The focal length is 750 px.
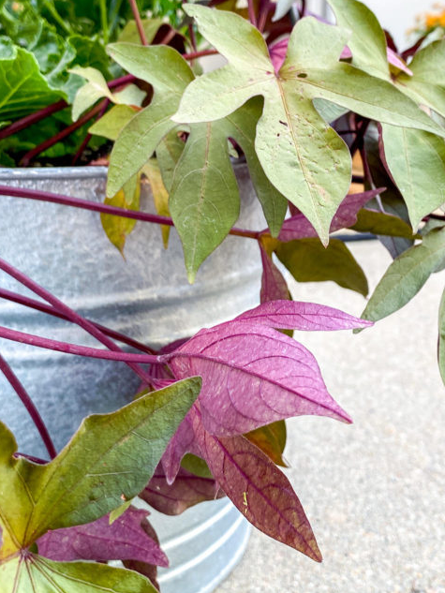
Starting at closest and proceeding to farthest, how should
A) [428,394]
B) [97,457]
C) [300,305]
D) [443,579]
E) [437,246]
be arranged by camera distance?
[97,457]
[300,305]
[437,246]
[443,579]
[428,394]

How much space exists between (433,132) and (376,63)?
87mm

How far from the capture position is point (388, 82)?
318 mm

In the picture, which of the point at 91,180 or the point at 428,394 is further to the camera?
the point at 428,394

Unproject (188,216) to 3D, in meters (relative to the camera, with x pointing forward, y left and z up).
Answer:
(0.33, 0.01, 0.03)

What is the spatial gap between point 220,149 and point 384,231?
0.11m

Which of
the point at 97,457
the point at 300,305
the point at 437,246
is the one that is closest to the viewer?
the point at 97,457

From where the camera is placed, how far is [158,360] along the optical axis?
32 centimetres

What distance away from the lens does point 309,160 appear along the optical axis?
0.28m

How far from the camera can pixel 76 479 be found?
26cm

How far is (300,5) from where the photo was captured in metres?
0.55

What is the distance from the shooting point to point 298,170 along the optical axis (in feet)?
0.92

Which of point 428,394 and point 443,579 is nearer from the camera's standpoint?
point 443,579

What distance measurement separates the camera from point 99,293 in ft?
1.40

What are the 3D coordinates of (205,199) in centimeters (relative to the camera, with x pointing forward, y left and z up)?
(33, 1, 4)

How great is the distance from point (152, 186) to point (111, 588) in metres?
0.21

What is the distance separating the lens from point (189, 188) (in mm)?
331

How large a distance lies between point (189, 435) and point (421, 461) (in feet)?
1.39

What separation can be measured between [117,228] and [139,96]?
0.09 m

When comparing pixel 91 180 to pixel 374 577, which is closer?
pixel 91 180

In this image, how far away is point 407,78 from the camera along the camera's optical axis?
40 cm

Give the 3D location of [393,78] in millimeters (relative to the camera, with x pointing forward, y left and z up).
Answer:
(401, -94, 120)

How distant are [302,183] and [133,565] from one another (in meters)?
0.21
